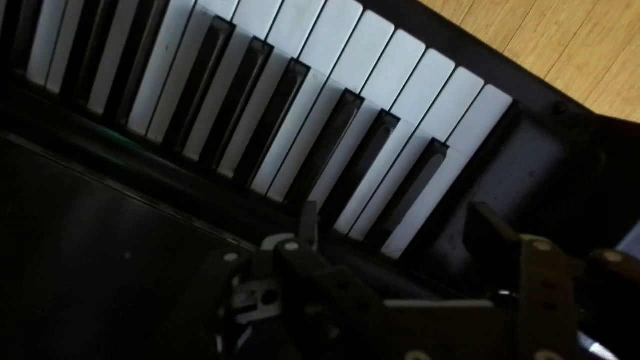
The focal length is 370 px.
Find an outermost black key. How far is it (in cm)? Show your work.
Pixel: (418, 182)
Edges: (372, 246), (442, 142)
Size in the image = sqrt((442 - 372)^2 + (246 - 142)^2) = 125 px
Physical size ≈ 9.5 cm
Depth = focal length * physical size / size in the image = 370 * 9.5 / 125 = 28.1 cm
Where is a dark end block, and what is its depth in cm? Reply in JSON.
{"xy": [500, 185], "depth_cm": 26.4}
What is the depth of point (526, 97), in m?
0.266
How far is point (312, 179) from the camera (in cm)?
27.2
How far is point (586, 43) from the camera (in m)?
0.944
